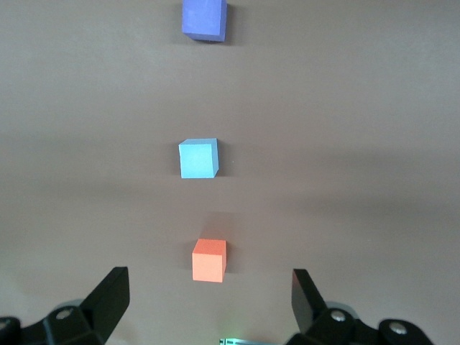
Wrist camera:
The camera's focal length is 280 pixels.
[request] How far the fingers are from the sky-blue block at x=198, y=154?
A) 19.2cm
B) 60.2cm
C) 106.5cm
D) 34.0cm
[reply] D) 34.0cm
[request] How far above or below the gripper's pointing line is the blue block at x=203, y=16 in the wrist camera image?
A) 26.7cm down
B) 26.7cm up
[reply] B) 26.7cm up
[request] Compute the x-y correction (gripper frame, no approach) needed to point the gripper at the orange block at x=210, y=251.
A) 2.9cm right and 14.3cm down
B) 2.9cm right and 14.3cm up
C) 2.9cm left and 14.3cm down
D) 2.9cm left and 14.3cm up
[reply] C) 2.9cm left and 14.3cm down
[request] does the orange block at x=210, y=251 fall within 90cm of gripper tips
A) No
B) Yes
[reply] B) Yes
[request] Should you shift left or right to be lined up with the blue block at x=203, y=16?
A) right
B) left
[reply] B) left
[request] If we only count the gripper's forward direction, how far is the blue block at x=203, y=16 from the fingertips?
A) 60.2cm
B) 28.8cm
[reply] B) 28.8cm
